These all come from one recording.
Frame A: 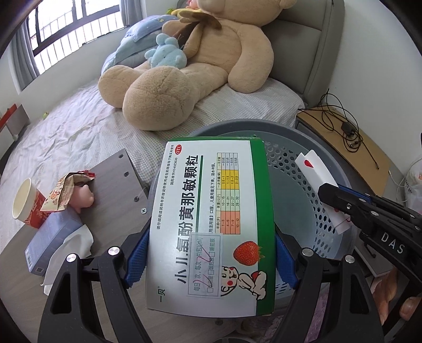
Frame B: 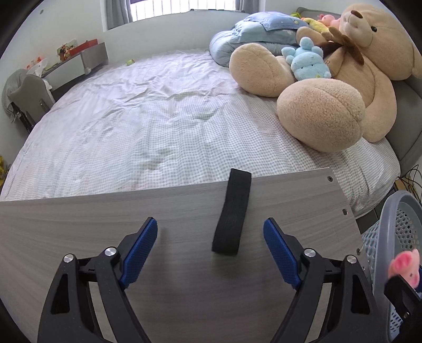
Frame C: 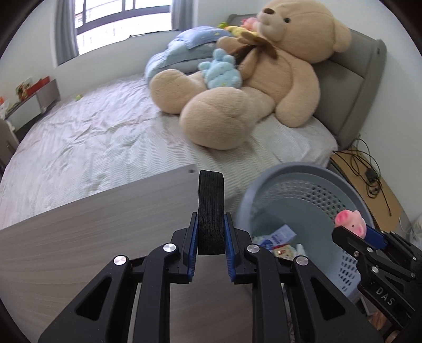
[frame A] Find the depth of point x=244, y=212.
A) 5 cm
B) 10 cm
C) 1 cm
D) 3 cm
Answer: B
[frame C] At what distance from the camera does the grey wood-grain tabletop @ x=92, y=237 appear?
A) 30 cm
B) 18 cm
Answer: B
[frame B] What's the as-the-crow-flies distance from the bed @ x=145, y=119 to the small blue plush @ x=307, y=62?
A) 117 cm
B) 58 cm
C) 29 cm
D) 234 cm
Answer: B
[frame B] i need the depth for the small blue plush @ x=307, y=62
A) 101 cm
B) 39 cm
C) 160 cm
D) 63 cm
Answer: B
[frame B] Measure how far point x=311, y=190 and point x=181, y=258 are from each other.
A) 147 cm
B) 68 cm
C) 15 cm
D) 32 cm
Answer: C
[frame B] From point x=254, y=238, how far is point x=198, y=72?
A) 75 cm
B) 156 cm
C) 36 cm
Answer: A
